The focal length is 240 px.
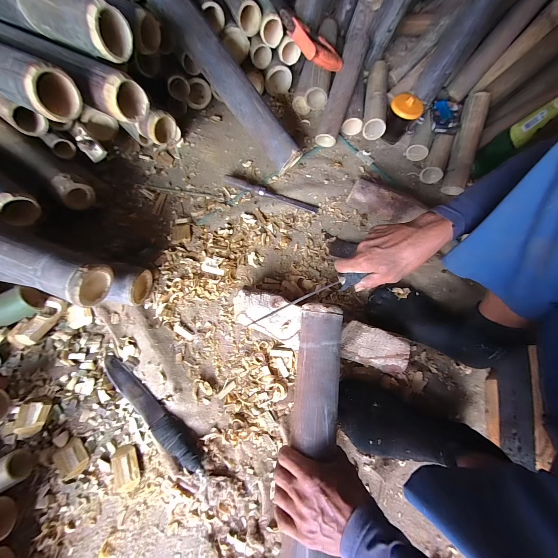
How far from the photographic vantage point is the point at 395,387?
46.6cm

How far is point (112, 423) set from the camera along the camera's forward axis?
0.433 metres

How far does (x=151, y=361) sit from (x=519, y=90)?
105.9 cm

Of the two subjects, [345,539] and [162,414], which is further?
[162,414]

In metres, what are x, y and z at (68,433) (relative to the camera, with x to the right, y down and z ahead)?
(-0.369, 0.271, 0.424)

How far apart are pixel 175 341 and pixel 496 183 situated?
56.7cm

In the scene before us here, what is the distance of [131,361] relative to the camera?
1.504ft

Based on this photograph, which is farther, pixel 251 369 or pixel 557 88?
pixel 557 88

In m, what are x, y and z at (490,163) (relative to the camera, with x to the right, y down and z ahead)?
(0.499, -0.272, 0.571)

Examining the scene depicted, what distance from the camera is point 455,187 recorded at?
0.586m

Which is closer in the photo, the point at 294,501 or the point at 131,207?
the point at 294,501

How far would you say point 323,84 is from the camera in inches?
25.77

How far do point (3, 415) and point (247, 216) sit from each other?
22.58 inches

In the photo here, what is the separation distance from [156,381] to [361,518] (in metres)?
0.376

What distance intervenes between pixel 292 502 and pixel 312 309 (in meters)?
0.262

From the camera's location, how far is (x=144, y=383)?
0.449 m

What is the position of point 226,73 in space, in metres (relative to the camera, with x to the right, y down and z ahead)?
(-0.112, -0.434, 0.512)

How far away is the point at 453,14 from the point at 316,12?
33.9 cm

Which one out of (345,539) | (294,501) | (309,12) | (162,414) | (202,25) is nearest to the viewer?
(345,539)

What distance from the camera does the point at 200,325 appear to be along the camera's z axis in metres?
0.493

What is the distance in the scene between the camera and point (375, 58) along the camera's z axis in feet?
2.314

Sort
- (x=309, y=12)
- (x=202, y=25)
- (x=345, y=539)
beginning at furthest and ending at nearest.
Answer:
1. (x=309, y=12)
2. (x=202, y=25)
3. (x=345, y=539)

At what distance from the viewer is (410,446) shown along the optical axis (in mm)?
404
